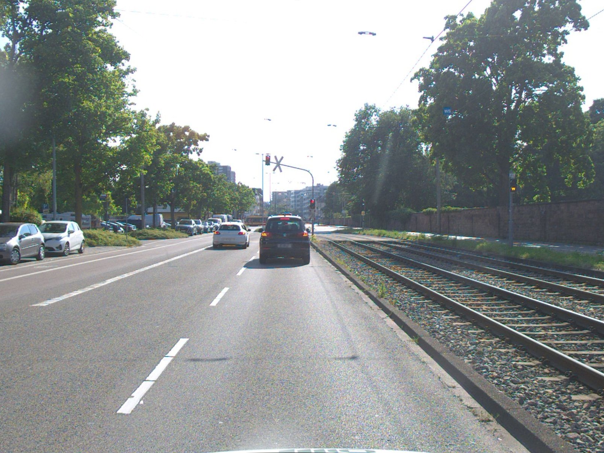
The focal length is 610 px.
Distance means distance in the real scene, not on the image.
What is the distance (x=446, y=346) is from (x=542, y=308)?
434 cm

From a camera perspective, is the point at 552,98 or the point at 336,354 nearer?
the point at 336,354

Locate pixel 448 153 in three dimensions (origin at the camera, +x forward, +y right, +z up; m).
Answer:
(40.82, 9.77, 4.63)

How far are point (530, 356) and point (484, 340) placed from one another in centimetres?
86

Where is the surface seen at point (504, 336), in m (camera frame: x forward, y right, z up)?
(8.14, 2.70, -1.39)

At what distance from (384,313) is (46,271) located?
12942 mm

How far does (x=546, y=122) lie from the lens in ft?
121

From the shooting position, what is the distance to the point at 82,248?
3041 cm

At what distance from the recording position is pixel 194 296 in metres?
12.0

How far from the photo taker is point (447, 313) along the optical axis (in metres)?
10.2

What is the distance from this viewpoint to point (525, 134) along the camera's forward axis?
3553 cm

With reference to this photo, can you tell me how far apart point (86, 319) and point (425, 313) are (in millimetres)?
5290

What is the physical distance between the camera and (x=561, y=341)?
26.3 feet

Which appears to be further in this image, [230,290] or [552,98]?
[552,98]

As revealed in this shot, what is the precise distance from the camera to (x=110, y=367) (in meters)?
6.13

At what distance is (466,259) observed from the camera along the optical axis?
23736mm

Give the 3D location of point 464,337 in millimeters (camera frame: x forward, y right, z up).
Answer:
(8026, 2128, -1384)

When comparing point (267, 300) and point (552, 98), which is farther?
point (552, 98)

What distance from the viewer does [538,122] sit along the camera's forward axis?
35.9m

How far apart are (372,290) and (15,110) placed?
20.8m

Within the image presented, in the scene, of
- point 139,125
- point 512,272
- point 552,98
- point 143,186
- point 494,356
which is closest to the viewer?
point 494,356

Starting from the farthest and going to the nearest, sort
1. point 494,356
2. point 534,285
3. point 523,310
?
point 534,285 > point 523,310 > point 494,356

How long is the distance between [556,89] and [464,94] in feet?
18.2
